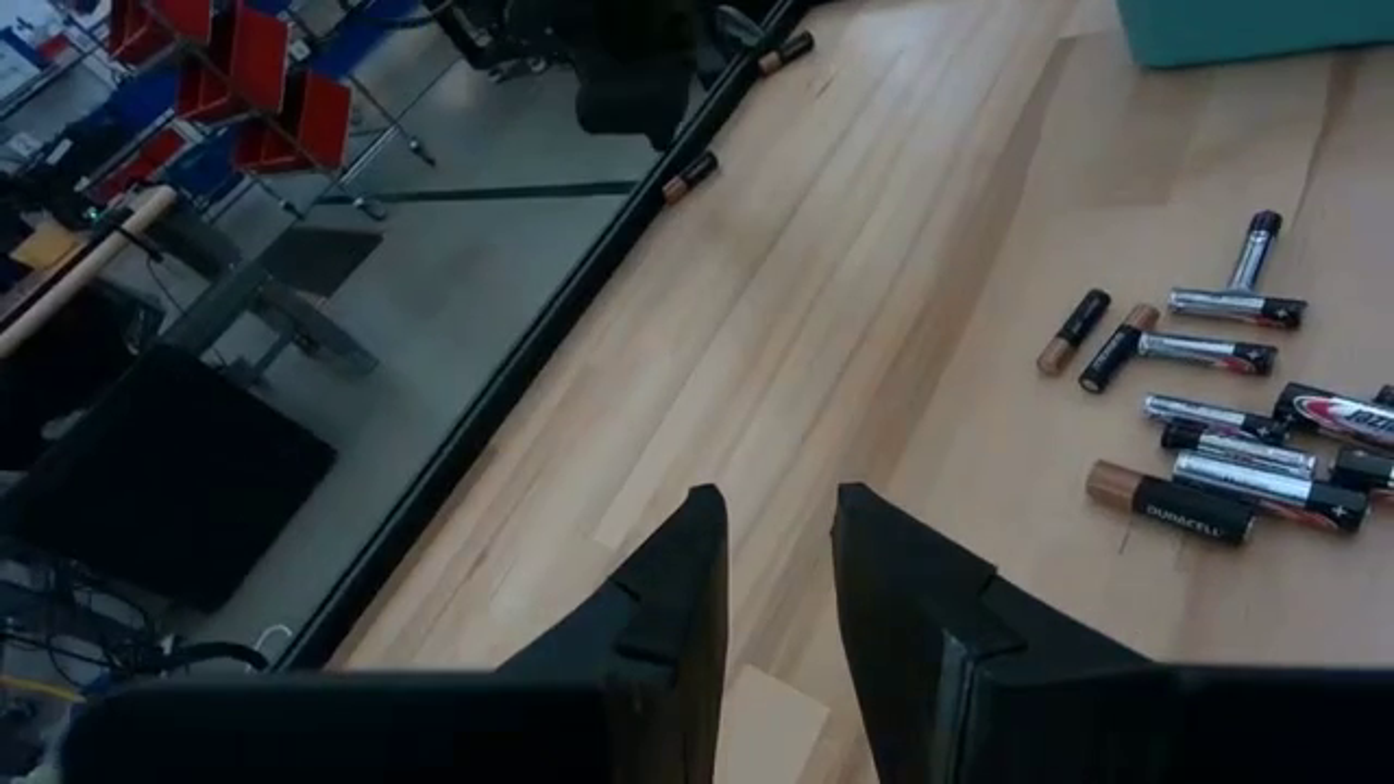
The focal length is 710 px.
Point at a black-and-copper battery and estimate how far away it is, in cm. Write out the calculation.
Pixel: (1081, 323)
Edge pixels: (1042, 373), (1104, 291)
Apparent size = √((1104 − 1042)² + (373 − 291)²) = 103 px
Real size ≈ 4.5 cm
Distance from the camera = focal length × real size ÷ apparent size = 710 × 4.5 ÷ 103 = 31.0 cm
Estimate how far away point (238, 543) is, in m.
2.10
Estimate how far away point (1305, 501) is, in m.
0.22
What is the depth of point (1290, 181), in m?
0.30
